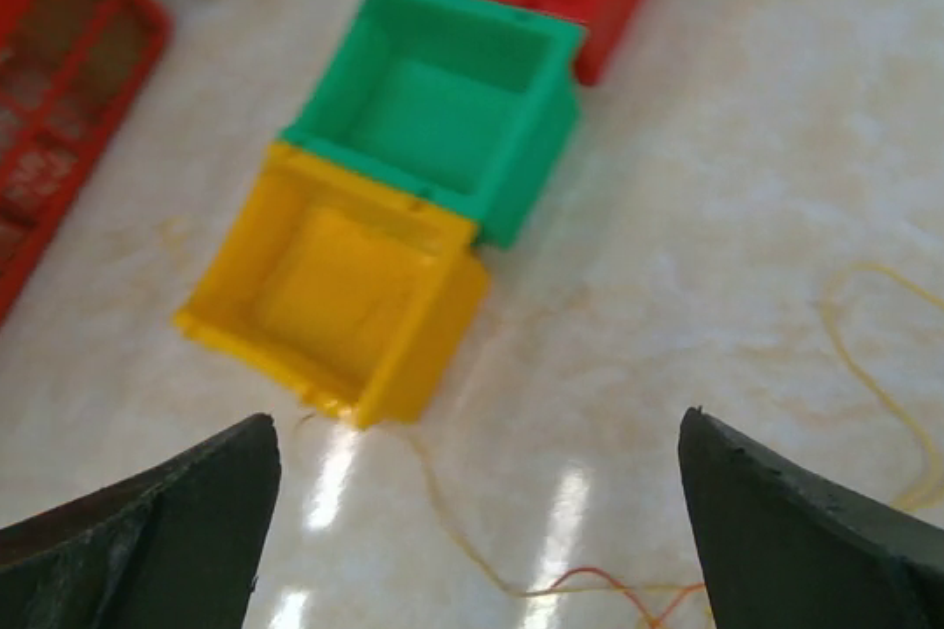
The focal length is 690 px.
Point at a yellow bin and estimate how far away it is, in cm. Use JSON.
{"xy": [345, 283], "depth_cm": 44.8}
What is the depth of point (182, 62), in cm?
54.3
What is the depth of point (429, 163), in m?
0.45
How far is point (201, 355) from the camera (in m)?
0.47
